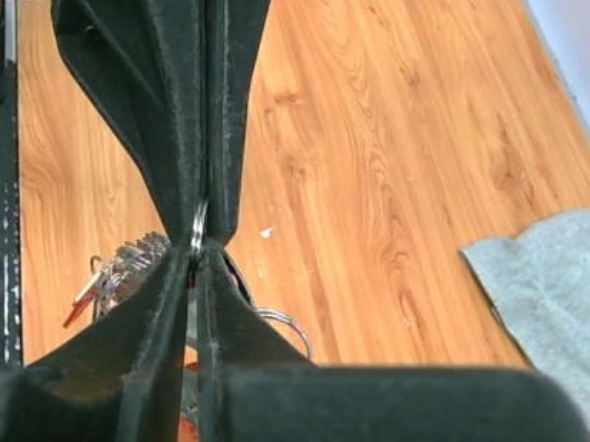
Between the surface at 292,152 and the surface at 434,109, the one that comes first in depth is the surface at 292,152.
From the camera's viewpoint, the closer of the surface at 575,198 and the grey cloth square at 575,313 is the grey cloth square at 575,313.
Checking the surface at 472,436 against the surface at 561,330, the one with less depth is the surface at 472,436.
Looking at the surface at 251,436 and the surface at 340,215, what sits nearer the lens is the surface at 251,436.
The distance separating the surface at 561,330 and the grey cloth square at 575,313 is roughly 2.9 centimetres.
